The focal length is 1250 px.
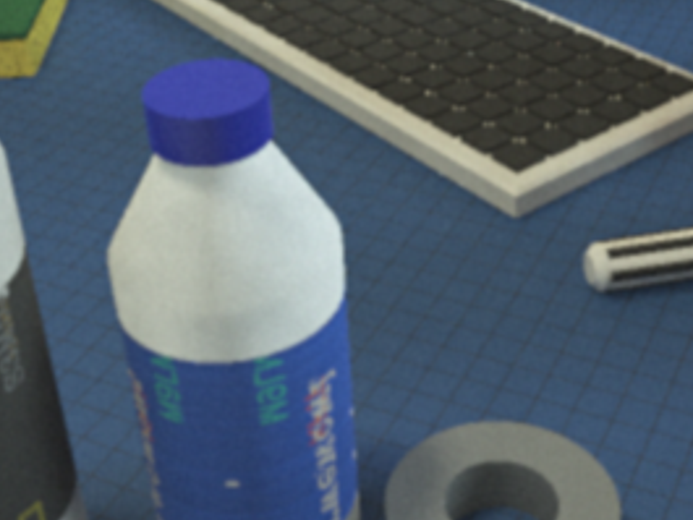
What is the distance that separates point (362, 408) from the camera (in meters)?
0.41

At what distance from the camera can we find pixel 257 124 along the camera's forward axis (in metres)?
0.29

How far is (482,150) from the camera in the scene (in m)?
0.51

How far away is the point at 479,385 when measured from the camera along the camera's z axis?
42.0cm

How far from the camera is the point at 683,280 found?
1.498 ft

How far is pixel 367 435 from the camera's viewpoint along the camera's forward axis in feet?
1.32

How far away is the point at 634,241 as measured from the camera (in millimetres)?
452
